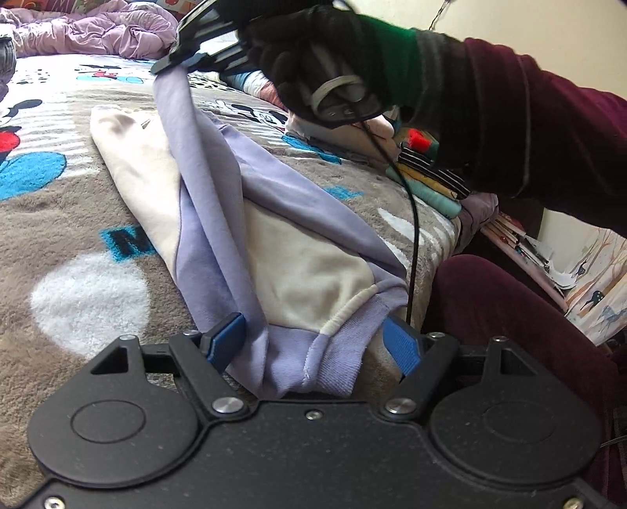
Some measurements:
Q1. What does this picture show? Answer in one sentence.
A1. A gloved hand uses a black gripper to lift part of a lilac and cream garment on a bed, with a second gripper in the foreground.

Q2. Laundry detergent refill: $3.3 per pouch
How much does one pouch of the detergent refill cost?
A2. One pouch costs $3.3.

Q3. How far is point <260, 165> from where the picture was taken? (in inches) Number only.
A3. 12.7

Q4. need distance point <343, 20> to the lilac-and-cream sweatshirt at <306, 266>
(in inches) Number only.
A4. 7.3

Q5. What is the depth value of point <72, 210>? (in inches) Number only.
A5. 5.8

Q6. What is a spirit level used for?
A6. A spirit level is used to check whether a surface is perfectly horizontal or vertical.

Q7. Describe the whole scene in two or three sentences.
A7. A lilac and cream garment lies on a bed covered with a grey patterned blanket, and a gloved hand lifts part of it with a black gripper. Another black gripper with blue pads is in the foreground. Purple bedding and a stack of folded cloth are in the background.

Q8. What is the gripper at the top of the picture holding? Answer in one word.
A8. Clothing

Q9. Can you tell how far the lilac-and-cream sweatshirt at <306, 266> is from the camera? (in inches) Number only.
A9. 8.7

